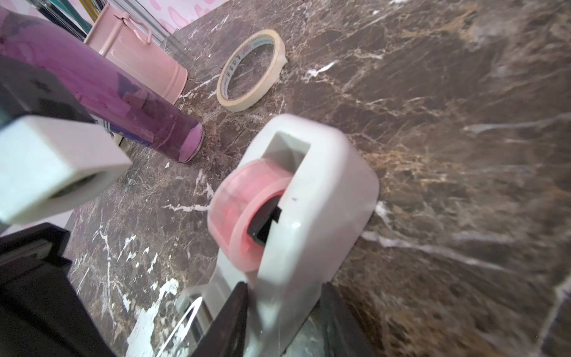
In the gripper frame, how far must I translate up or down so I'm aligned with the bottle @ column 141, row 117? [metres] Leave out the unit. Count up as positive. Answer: 0.054
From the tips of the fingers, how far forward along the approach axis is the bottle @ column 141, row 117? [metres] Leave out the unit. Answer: 0.125
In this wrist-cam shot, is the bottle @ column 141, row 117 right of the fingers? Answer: No
